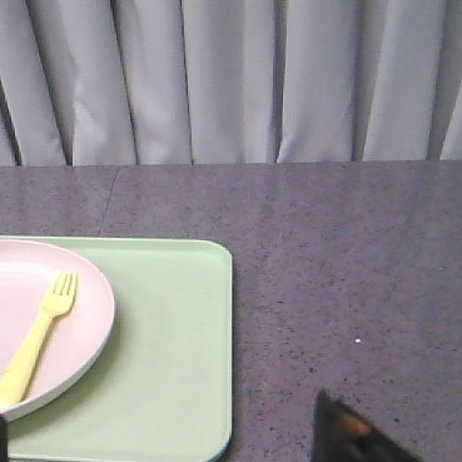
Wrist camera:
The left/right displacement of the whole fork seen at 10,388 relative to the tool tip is 10.1 centimeters left.
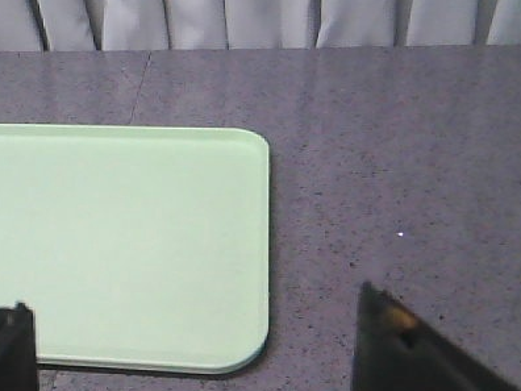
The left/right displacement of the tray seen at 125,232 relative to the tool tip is 4.6 centimeters left.
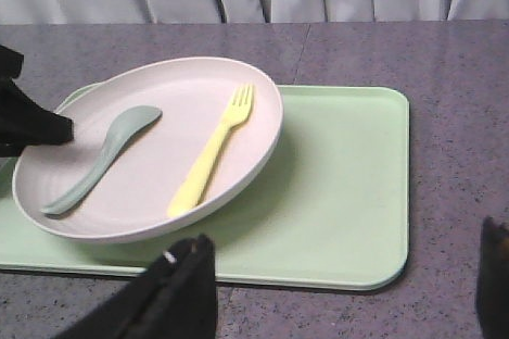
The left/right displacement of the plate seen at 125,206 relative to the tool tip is 18.1 centimeters left.
